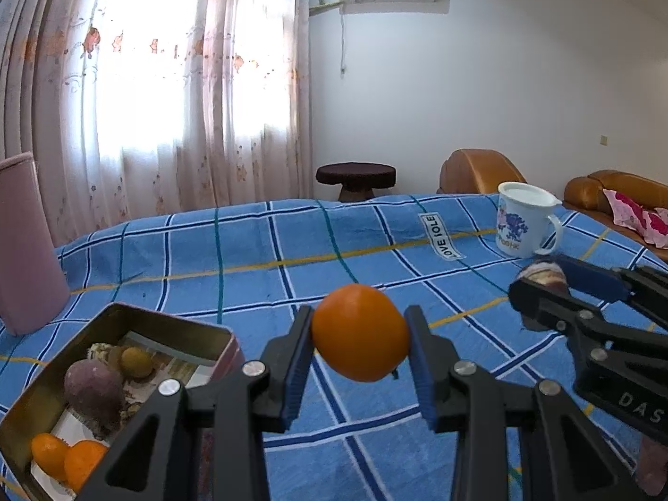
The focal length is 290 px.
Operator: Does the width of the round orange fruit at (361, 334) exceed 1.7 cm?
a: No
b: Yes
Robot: b
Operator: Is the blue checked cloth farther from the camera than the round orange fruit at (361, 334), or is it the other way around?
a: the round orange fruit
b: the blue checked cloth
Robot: b
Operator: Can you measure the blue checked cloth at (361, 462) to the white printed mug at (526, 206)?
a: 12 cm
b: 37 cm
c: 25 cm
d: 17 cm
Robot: b
